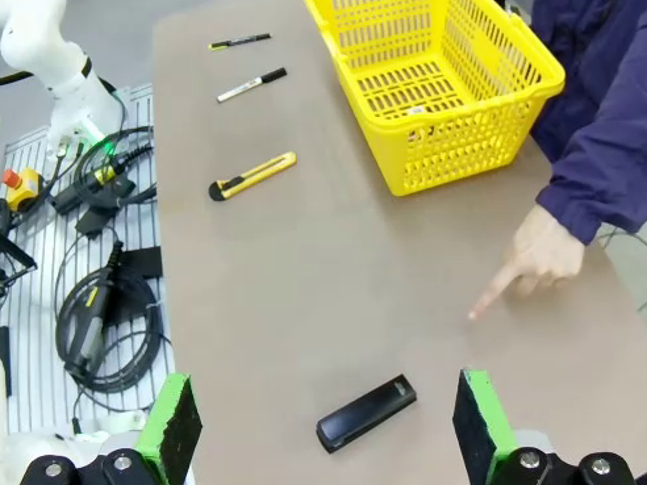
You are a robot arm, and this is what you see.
Input: Say which is nearer to the lens: pixel x=262, y=80 or pixel x=537, y=54.
Output: Pixel x=537, y=54.
Input: Looking at this photo, is pixel x=258, y=364 farther from the camera than the black stapler @ x=367, y=414? Write 1 for yes and 0 for no.
Output: 1
Input: Say the depth of pixel x=627, y=458.
Output: 16.8 inches.
